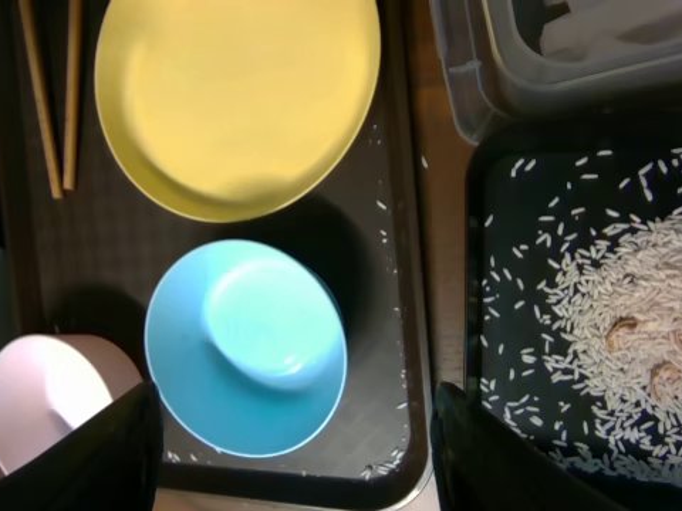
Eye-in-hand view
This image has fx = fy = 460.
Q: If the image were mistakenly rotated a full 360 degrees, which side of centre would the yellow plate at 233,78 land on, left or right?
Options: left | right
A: left
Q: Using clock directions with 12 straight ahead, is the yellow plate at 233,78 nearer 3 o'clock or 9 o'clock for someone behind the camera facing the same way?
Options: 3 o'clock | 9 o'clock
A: 9 o'clock
